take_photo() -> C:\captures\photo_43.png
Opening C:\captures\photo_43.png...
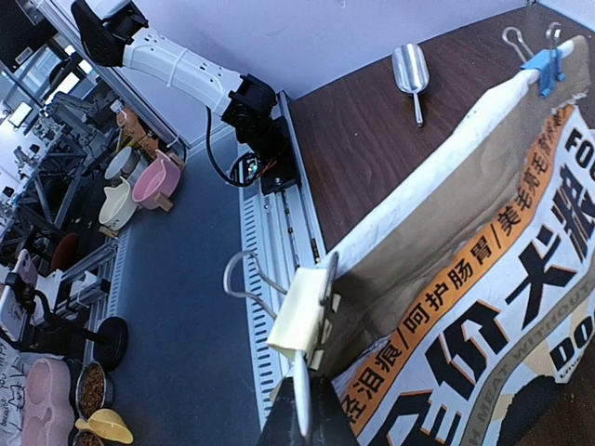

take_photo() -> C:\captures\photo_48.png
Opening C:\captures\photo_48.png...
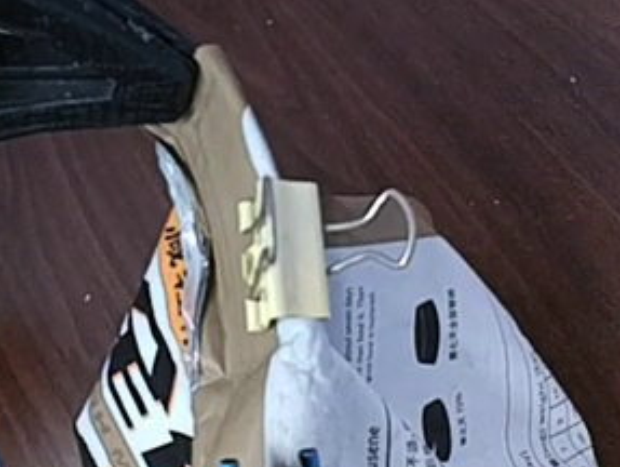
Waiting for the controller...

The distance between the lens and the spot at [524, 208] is 15.3 inches.
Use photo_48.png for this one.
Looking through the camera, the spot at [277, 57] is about 18.1 inches away.
